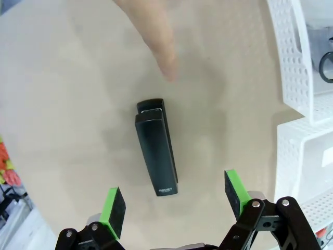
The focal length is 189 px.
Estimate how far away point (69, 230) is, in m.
0.087
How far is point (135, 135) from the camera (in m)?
0.240
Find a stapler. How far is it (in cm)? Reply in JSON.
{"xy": [155, 149], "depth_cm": 19.1}
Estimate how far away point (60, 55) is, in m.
0.205
